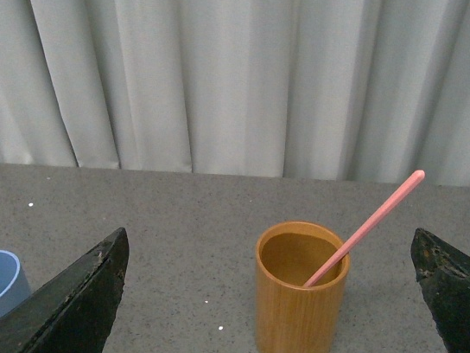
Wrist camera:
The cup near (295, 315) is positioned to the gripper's right.
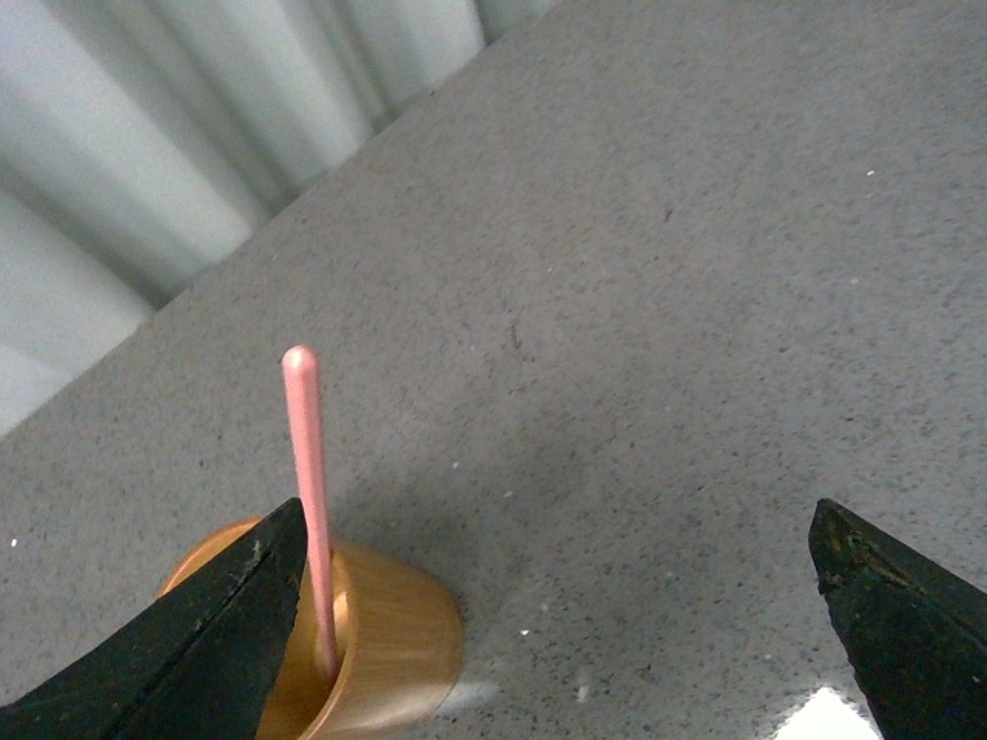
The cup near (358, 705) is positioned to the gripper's left.
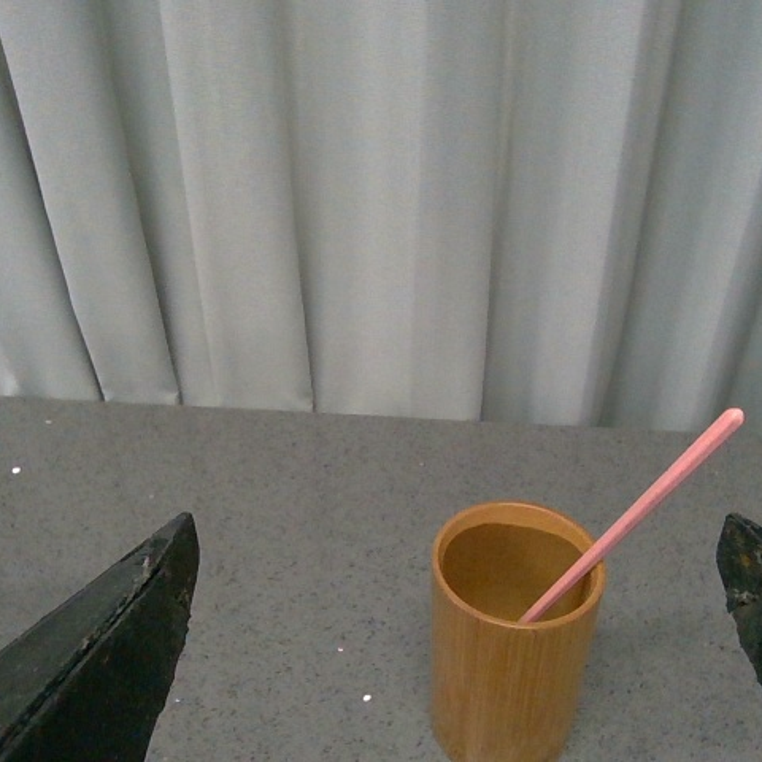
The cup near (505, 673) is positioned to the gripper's right.
